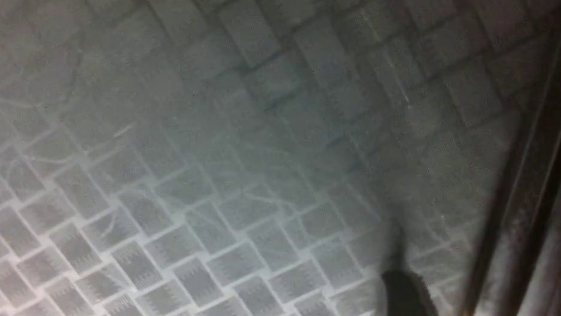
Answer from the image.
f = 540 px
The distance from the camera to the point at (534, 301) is 11.5cm.
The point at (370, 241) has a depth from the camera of 11.7cm.
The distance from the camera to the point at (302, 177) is 11.5cm.
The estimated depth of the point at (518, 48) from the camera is 10.0cm.
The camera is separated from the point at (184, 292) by 12.8cm.
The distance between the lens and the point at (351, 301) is 12.3cm.
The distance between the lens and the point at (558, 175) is 10.7cm.
